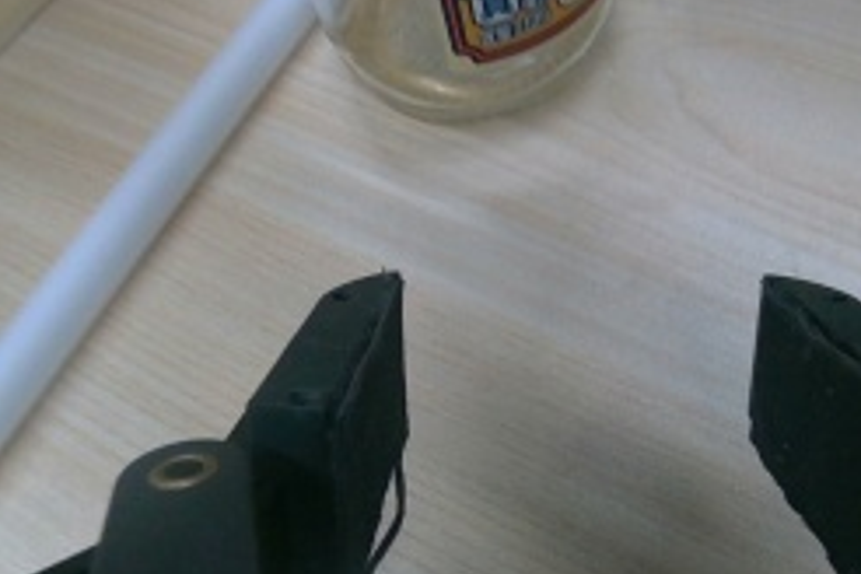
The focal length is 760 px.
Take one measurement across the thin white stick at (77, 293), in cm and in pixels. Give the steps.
Actual size ≈ 1.2 cm
Edges: (51, 273), (102, 311)
Size in pixels = sqrt((102 - 51)^2 + (311 - 273)^2) = 64 px
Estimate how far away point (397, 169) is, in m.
0.157
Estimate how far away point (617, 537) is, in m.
0.121
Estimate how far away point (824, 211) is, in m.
0.143
